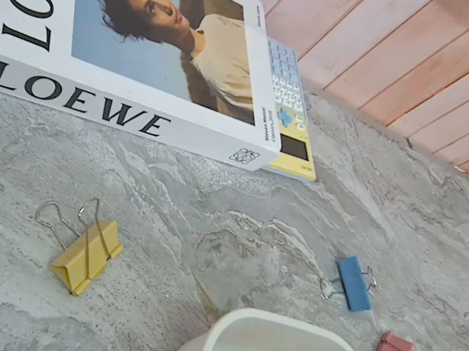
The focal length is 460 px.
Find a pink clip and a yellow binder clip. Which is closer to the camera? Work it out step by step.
Pink clip: pixel (396, 348), depth ≈ 45.6 cm
Yellow binder clip: pixel (80, 262), depth ≈ 30.4 cm
Compare the depths: 30.4 < 45.6
Closer: yellow binder clip
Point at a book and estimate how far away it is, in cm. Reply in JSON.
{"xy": [112, 31], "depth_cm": 35.4}
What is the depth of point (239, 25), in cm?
44.6
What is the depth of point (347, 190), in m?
0.53
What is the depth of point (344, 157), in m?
0.55
